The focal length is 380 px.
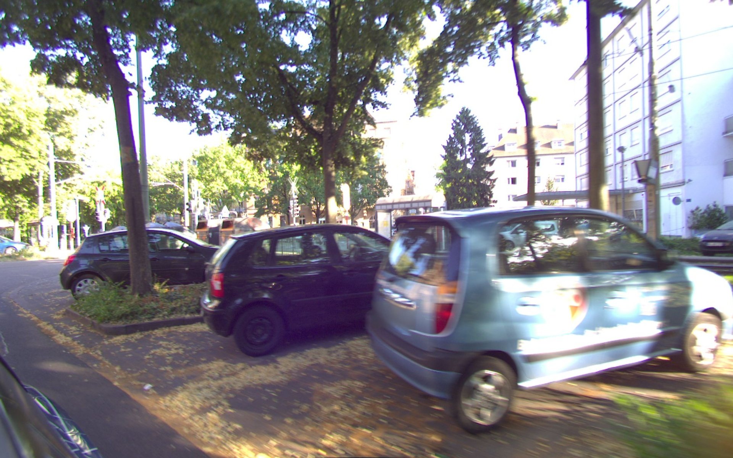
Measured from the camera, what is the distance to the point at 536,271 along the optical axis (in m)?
2.95

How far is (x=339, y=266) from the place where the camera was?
4696 mm

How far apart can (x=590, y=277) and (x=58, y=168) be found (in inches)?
1558

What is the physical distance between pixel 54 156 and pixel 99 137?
3.60m

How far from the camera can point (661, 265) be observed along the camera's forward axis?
326 centimetres

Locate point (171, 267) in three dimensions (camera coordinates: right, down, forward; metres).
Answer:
(-4.17, 0.86, 8.40)

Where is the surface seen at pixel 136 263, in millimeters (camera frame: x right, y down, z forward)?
(-4840, 746, 8198)

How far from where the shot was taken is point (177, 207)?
48301 millimetres

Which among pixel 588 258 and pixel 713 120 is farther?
pixel 713 120

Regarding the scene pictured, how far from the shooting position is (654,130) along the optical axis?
30.4 meters

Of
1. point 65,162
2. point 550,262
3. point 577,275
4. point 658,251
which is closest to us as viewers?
point 577,275

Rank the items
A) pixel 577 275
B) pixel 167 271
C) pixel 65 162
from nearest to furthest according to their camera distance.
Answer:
pixel 577 275
pixel 167 271
pixel 65 162

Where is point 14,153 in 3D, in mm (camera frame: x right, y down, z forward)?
(-22587, -4718, 24850)

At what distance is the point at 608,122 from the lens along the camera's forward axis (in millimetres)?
6634

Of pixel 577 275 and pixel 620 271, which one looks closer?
pixel 577 275

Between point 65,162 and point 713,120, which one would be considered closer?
point 713,120

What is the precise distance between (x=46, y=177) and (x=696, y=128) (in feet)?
159

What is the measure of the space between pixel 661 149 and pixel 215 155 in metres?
40.5

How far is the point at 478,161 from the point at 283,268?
40.3 meters

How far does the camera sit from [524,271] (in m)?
2.68

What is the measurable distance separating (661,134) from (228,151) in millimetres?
40500

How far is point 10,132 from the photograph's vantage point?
26.5 m

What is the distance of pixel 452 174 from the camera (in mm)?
41415
